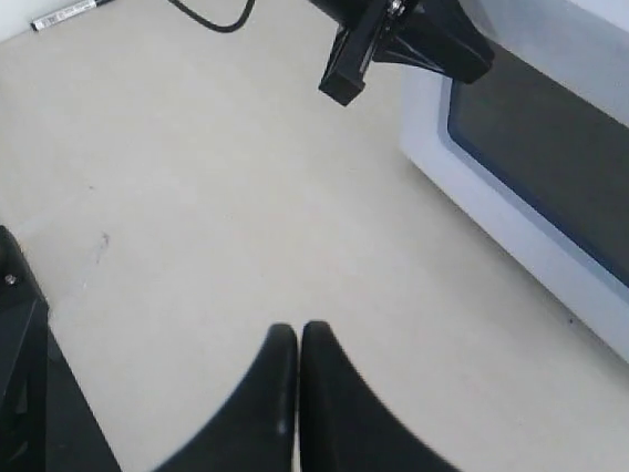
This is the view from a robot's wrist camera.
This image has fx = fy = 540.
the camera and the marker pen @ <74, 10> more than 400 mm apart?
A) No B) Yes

B

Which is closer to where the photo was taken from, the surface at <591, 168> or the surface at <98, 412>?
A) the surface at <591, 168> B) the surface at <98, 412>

A

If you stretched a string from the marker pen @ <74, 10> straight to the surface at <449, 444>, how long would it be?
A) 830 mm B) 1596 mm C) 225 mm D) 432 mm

A

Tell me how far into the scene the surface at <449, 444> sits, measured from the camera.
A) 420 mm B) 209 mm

A

